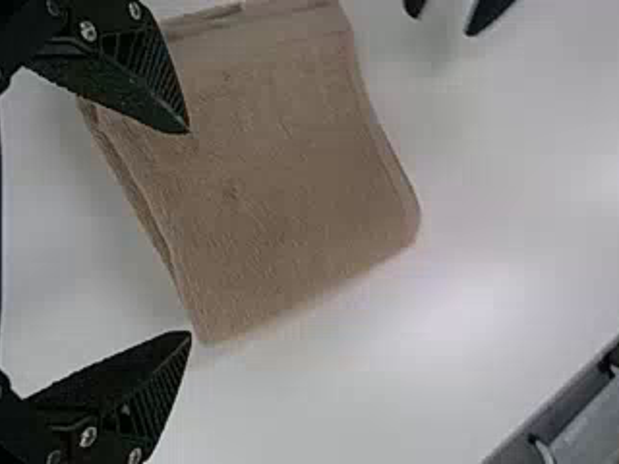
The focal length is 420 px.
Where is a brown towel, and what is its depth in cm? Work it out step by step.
Pixel: (273, 198)
Endpoints: (138, 213), (365, 95)
Apparent size = sqrt((365 - 138)^2 + (213 - 95)^2) = 256 px
Actual size ≈ 17.4 cm
Depth = focal length * actual size / apparent size = 420 * 17.4 / 256 = 28.5 cm
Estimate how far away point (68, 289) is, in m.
0.26
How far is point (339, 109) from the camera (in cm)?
30.0
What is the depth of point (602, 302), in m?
0.51
